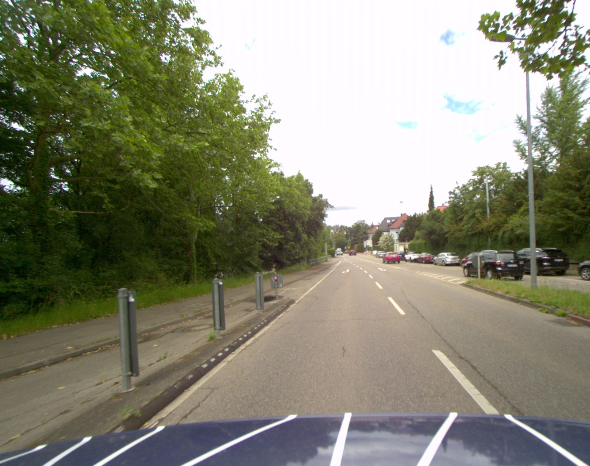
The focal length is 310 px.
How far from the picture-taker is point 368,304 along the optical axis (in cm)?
970

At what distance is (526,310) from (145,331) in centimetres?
990

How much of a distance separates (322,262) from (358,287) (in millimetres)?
34688

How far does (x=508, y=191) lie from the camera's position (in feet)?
74.8

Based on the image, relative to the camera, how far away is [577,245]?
17.0 meters

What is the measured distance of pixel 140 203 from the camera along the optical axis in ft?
63.4

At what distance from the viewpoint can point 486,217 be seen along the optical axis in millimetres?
27309

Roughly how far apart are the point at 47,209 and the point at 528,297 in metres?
15.2

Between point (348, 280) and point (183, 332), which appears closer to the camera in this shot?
point (183, 332)

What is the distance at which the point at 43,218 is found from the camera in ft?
38.0

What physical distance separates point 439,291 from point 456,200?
84.0 feet

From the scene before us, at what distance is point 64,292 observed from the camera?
10.7 m

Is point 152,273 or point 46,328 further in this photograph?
point 152,273

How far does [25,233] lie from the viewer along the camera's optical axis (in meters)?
10.6

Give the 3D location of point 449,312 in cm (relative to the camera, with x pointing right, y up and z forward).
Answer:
(423, -216, 777)

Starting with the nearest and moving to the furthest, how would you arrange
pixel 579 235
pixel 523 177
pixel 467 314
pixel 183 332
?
pixel 467 314 → pixel 183 332 → pixel 579 235 → pixel 523 177

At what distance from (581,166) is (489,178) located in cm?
1120

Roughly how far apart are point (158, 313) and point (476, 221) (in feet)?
91.3

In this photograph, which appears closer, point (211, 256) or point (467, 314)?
point (467, 314)

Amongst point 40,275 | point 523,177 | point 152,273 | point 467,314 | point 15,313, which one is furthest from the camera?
point 523,177

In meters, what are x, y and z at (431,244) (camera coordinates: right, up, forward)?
(20.06, -1.65, 42.35)

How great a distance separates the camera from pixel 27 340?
25.5 ft

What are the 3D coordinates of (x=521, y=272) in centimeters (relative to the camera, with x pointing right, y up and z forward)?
(1041, -179, 1261)
